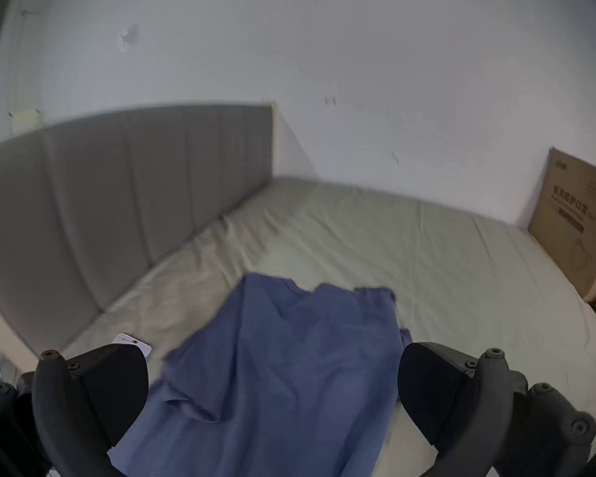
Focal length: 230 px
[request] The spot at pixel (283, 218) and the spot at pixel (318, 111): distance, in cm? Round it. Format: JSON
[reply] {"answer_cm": 60}
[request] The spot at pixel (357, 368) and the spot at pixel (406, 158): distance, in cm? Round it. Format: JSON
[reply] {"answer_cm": 96}
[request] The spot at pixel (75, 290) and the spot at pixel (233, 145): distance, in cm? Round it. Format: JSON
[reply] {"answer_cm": 61}
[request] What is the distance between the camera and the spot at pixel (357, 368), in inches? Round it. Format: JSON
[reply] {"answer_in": 11}
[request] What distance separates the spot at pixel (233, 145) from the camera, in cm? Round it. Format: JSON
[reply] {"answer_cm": 69}
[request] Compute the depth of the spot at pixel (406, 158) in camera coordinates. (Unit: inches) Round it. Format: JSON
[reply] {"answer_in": 37}
